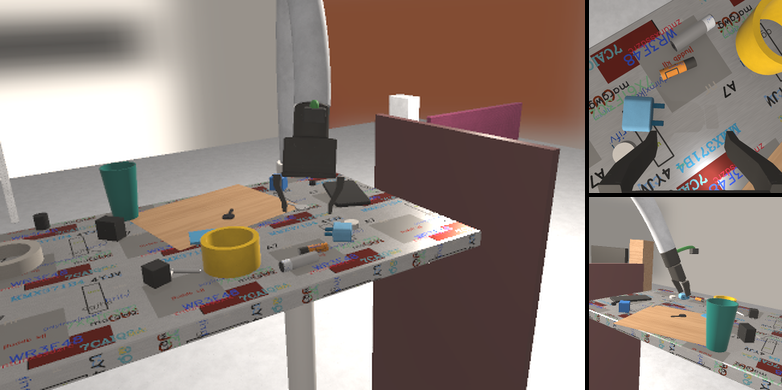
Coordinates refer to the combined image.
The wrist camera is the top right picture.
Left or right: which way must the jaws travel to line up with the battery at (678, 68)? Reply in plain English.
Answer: Looks like left.
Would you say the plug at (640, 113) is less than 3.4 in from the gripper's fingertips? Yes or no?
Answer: yes
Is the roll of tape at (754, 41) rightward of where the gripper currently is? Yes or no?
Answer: yes
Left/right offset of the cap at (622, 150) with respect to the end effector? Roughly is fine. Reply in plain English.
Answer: Approximately 3 in to the left.
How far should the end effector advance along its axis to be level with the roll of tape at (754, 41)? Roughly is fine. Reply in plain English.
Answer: About 2 in along the axis.
